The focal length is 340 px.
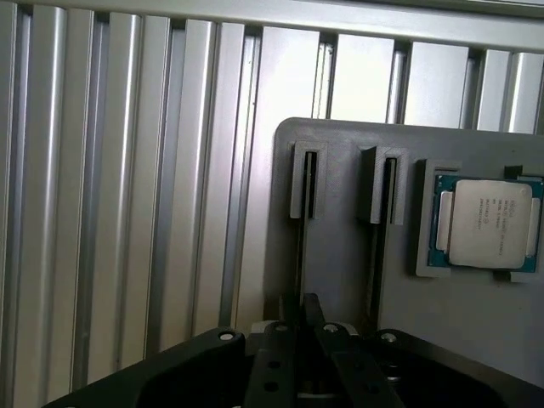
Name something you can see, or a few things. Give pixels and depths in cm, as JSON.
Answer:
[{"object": "edge-on ram", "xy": [301, 246], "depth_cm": 16.1}]

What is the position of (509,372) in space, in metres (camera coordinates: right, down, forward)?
(0.127, 0.088, 0.176)

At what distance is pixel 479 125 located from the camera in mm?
178

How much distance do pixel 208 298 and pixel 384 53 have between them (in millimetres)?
161

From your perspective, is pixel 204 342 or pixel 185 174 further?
pixel 185 174

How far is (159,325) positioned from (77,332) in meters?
0.045

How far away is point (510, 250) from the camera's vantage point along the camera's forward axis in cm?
15.9

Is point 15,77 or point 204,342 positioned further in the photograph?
point 15,77

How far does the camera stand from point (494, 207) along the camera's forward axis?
15.8 centimetres

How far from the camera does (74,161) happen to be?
0.584ft

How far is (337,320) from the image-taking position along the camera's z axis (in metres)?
0.173

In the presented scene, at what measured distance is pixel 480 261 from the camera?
0.159 metres

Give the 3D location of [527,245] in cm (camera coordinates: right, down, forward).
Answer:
(12.5, 1.8, 16.1)

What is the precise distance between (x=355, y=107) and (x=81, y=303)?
0.184 m

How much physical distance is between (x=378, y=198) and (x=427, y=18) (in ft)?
0.348

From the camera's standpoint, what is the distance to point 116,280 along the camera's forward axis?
0.181 meters

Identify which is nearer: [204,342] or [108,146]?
[204,342]

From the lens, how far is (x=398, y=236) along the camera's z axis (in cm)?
17.2
